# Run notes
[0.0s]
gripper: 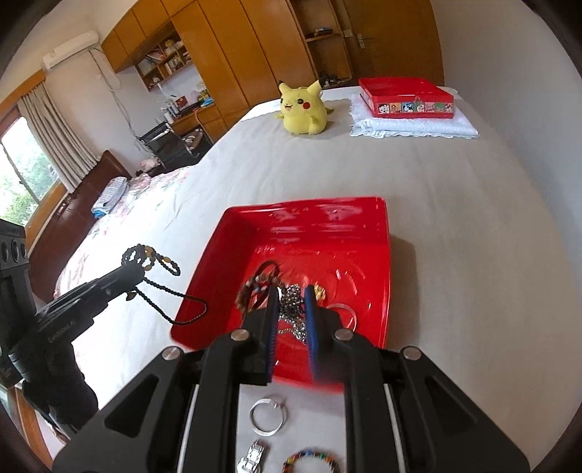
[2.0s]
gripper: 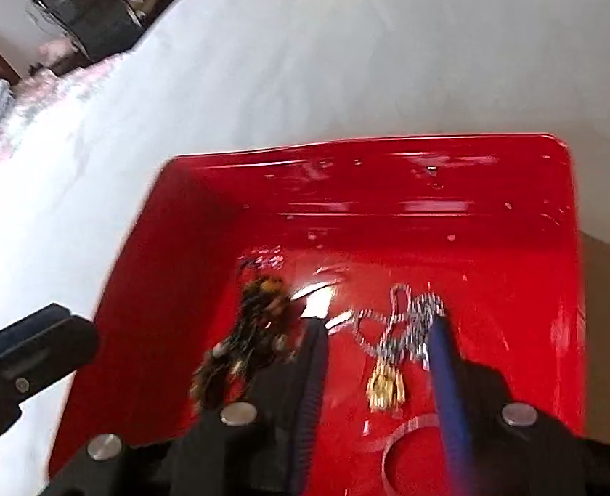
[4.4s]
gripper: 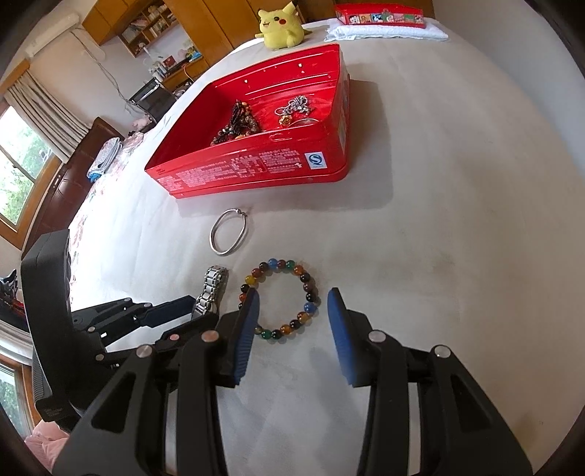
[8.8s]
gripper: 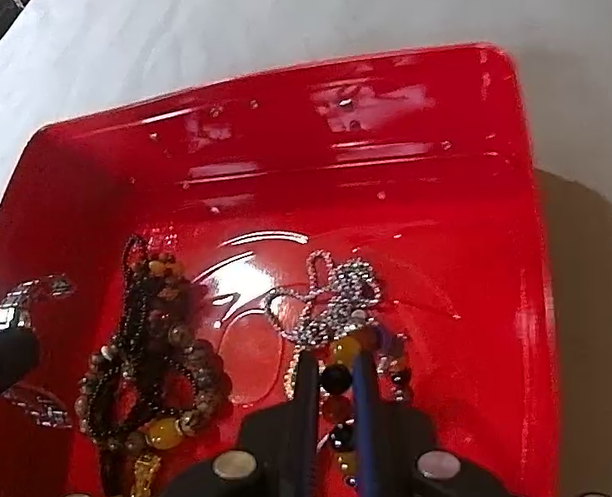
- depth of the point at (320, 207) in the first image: 310mm
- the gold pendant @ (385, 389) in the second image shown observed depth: 218mm
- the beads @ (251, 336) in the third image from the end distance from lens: 255mm
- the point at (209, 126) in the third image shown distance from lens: 339mm
